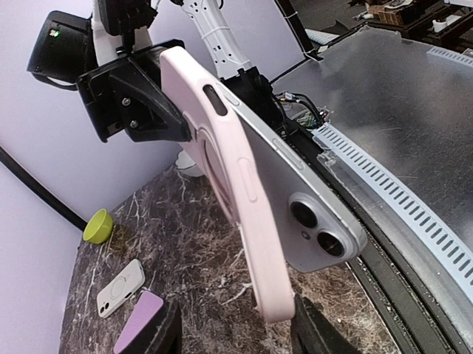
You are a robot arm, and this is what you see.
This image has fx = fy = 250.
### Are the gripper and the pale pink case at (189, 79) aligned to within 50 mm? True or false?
false

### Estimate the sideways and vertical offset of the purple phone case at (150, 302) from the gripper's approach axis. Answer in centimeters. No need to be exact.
left 15 cm / down 28 cm

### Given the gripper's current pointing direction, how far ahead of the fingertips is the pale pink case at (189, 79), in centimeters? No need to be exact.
~6 cm

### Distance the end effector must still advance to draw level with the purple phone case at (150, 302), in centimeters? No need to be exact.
~21 cm

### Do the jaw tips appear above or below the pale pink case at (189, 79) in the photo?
below

